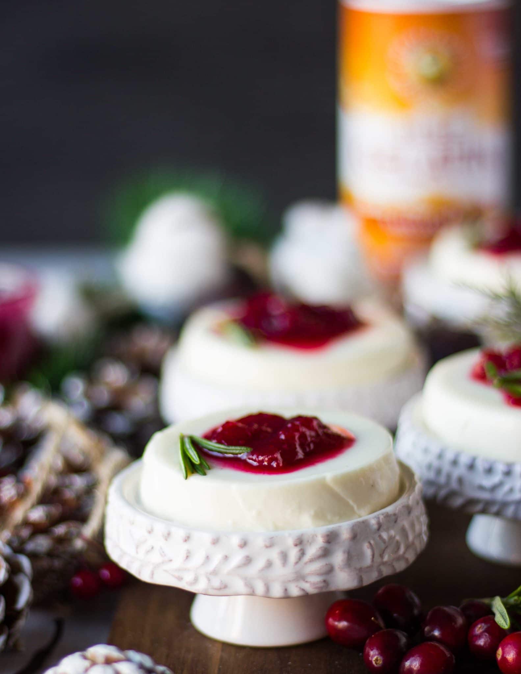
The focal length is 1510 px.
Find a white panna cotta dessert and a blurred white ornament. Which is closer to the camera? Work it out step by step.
White panna cotta dessert: pixel (291, 360), depth ≈ 57.6 cm
Blurred white ornament: pixel (174, 255), depth ≈ 71.3 cm
Compare the depths: 57.6 < 71.3
Answer: white panna cotta dessert
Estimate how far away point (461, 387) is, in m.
0.513
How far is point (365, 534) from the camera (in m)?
0.454
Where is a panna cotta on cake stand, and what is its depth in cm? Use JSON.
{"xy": [267, 519], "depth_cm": 45.3}
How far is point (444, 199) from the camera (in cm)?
72.5
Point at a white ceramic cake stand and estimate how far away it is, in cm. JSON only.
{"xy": [264, 563], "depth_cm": 44.8}
